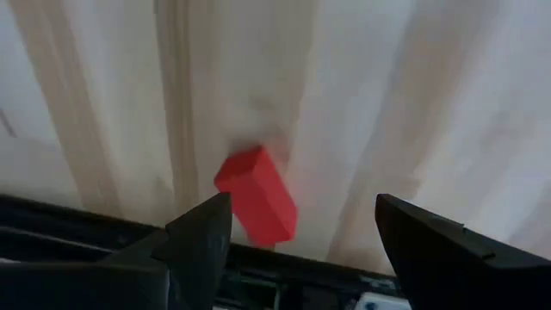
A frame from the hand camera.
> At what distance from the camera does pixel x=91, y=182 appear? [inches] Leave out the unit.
9.2
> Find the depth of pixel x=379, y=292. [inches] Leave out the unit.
8.9
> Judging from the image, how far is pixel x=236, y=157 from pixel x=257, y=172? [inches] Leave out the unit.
1.1
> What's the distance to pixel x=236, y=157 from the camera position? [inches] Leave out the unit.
7.5
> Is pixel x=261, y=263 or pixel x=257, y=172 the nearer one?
pixel x=257, y=172
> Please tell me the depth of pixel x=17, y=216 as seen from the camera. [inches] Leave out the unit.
10.0
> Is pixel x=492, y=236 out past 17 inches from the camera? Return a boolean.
False
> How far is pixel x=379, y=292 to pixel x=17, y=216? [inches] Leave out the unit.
13.0
